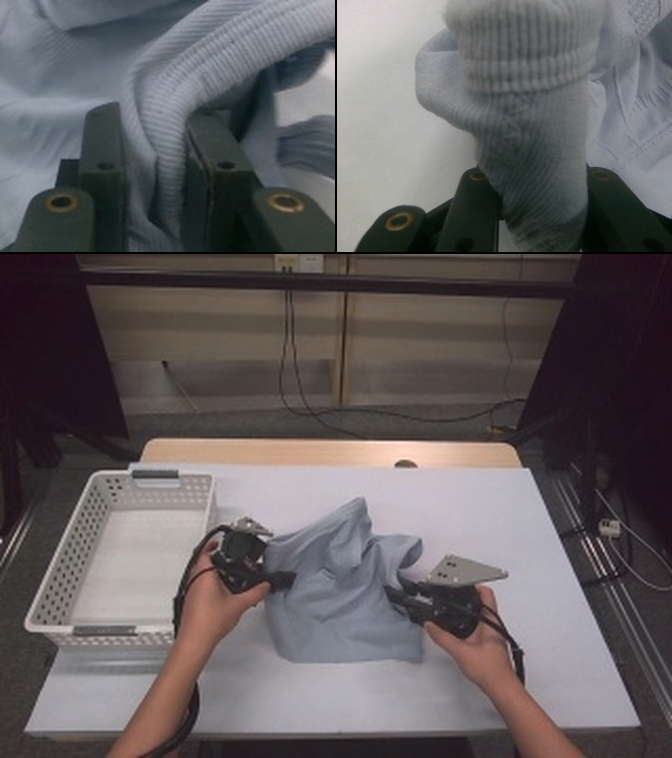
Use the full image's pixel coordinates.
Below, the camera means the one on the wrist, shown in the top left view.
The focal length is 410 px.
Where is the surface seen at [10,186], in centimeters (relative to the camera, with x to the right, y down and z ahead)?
(-6.0, 2.3, 15.3)

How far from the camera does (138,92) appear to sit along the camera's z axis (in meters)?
0.101

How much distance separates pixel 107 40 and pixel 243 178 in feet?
0.337

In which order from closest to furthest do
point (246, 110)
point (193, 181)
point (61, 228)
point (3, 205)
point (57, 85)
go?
point (61, 228) → point (193, 181) → point (246, 110) → point (3, 205) → point (57, 85)

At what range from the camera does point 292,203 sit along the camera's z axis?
0.242ft

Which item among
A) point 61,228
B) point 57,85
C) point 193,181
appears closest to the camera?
point 61,228

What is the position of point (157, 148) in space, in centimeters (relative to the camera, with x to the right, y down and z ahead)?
(-0.2, 0.5, 9.2)

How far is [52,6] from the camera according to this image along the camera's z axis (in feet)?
0.530

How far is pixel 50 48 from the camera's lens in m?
0.164

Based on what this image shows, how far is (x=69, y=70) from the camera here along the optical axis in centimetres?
16.5

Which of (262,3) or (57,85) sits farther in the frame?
(57,85)

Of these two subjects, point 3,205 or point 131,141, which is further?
point 3,205

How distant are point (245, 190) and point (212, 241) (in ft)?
0.037

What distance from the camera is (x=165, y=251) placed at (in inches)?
3.73

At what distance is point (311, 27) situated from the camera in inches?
3.61

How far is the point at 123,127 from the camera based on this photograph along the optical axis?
0.313 ft

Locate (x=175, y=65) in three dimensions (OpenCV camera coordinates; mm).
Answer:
(2, -15, 99)

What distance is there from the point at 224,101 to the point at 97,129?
3.4 cm

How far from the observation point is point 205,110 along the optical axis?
10.1 cm

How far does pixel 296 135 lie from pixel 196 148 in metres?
0.089

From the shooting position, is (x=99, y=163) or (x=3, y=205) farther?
(x=3, y=205)

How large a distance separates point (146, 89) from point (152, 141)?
0.046 feet
